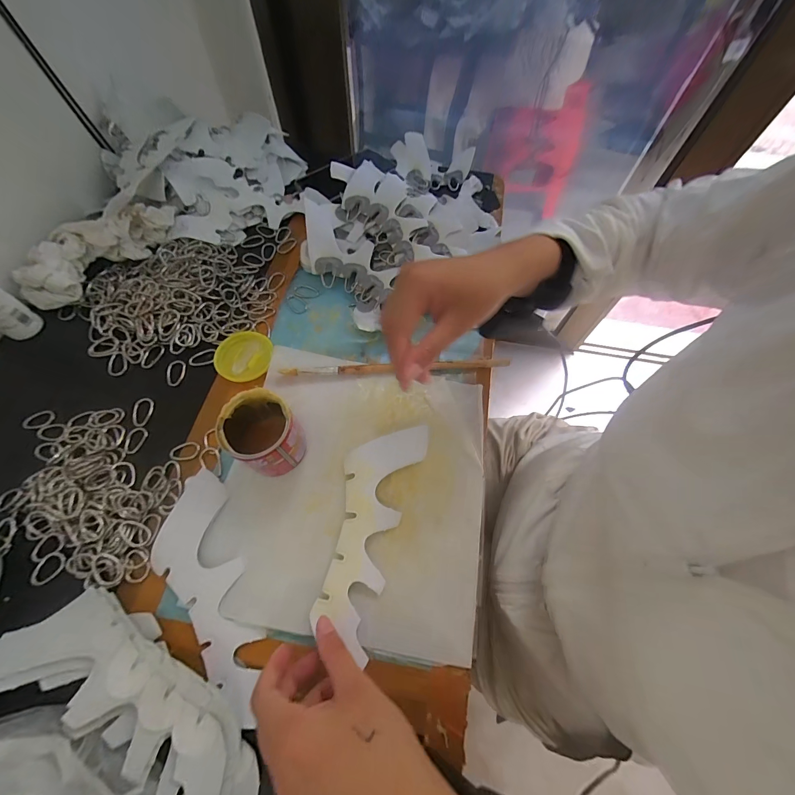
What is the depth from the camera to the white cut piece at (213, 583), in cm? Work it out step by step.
Opposite edges: (187, 479), (251, 729)
Actual span across the view ~ 22.7 cm
Apparent span = sqrt((251 - 187)**2 + (729 - 479)**2) = 258 px
Focal length ~ 350 px
Depth = focal length * actual span / apparent span = 350 * 22.7 / 258 = 30.8 cm
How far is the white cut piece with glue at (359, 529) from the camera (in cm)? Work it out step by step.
Opposite edges: (425, 425), (359, 666)
Actual span across the view ~ 23.8 cm
Apparent span = sqrt((425 - 359)**2 + (666 - 425)**2) = 250 px
Depth = focal length * actual span / apparent span = 350 * 23.8 / 250 = 33.3 cm
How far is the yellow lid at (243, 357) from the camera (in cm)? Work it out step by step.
Opposite edges: (213, 357), (271, 357)
Actual span across the view ~ 6.9 cm
Apparent span = 271 - 213 = 58 px
Depth = focal length * actual span / apparent span = 350 * 6.9 / 58 = 41.6 cm
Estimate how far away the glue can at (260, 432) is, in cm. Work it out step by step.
Opposite edges: (221, 409), (304, 455)
Actual span across the view ~ 9.2 cm
Apparent span = sqrt((304 - 221)**2 + (455 - 409)**2) = 95 px
Depth = focal length * actual span / apparent span = 350 * 9.2 / 95 = 33.9 cm
